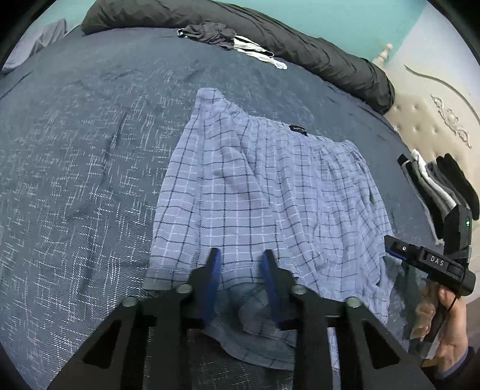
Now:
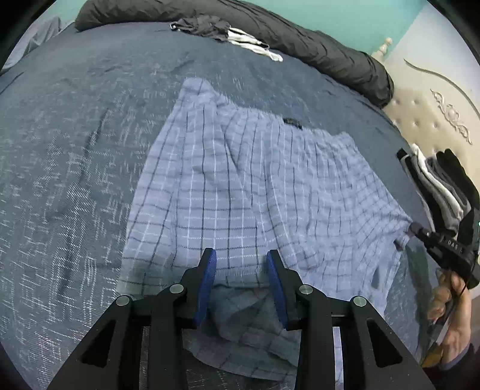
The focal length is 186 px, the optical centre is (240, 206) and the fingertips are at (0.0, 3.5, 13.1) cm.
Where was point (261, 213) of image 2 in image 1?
[279, 212]
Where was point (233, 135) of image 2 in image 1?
[248, 143]
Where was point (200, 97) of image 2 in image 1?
[215, 106]
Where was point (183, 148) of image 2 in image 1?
[202, 154]
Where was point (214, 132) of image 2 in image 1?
[231, 139]
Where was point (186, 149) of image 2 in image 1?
[205, 155]
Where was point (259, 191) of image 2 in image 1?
[276, 193]
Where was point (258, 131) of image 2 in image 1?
[270, 139]
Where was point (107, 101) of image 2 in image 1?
[125, 105]
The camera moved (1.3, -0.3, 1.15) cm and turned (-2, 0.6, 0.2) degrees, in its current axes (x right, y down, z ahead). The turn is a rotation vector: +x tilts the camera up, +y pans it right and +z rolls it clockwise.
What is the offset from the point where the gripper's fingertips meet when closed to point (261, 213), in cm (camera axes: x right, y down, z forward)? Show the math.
In image 1: (279, 212)
Lens distortion: too large to triangulate
Depth: about 14.3 cm
Right of the camera = (x - centre x) * depth / focal length = (261 - 240) * 14.3 / 186 = 1.6 cm
Down from the camera = (y - centre y) * depth / focal length = (213 - 206) * 14.3 / 186 = 0.5 cm
From the fingertips = (right, down, depth) - fingertips = (1.6, 0.5, 14.3) - (0.0, 3.5, 13.1) = (1.6, -3.0, 1.2) cm
Would the fingertips close on that exact spot? no
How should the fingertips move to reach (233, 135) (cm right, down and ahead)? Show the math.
In image 1: (248, 143)
Lens distortion: small
Corrected for the turn = (248, 143) rotated by (2, -0.6, -0.2) degrees = (246, 136)
Parallax in x = 246 - 233 = 13 px
Pixels from centre = 246 - 240 = 6 px
Depth = (focal length * move right - pixels from centre * move ahead) / parallax = (186 * 1.3 - 6 * 1.15) / 13 = (241.8 - 6.9) / 13 = 234.9 / 13 = 18.1 cm
Right of the camera: about -0.7 cm
Down from the camera: about -7.3 cm
From the fingertips = (right, down, depth) - fingertips = (-0.7, -7.3, 18.1) - (0.0, 3.5, 13.1) = (-0.7, -10.8, 5.0) cm
Would the fingertips close on that exact spot? no
